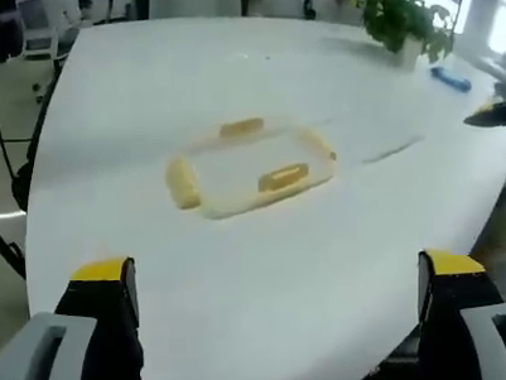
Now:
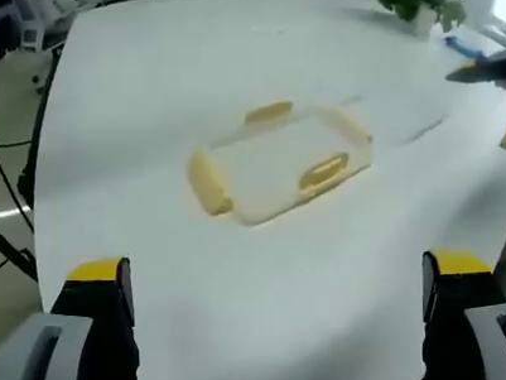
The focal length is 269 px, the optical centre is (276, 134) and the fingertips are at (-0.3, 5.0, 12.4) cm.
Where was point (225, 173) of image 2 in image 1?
[197, 175]
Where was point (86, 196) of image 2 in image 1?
[77, 189]
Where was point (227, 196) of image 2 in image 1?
[196, 193]
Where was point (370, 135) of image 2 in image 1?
[333, 152]
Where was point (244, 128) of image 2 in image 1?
[218, 139]
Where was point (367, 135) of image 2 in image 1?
[331, 152]
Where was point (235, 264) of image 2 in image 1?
[197, 250]
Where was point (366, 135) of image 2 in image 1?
[329, 152]
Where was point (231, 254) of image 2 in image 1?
[194, 242]
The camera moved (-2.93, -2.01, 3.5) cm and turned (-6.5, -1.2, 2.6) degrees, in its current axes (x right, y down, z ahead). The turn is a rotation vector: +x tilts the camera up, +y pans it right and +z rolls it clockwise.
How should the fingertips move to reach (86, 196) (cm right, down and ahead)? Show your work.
Same point in image 1: (77, 189)
Lens distortion: too large to triangulate
Depth by eye ~ 20.9 cm
Right of the camera ~ -18.6 cm
Down from the camera ~ 6.1 cm
Offset = (right, down, depth) - fingertips = (-18.6, 6.1, 20.9) - (-0.3, 5.0, 12.4) = (-18.3, 1.1, 8.5) cm
Between the fingers? no
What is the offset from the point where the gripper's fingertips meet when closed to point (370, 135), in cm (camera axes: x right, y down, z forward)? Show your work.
Same point in image 1: (333, 152)
Lens distortion: too large to triangulate
Depth by eye ~ 31.7 cm
Right of the camera ~ 11.6 cm
Down from the camera ~ 0.2 cm
Offset = (right, down, depth) - fingertips = (11.6, 0.2, 31.7) - (-0.3, 5.0, 12.4) = (11.9, -4.8, 19.3) cm
Between the fingers? no
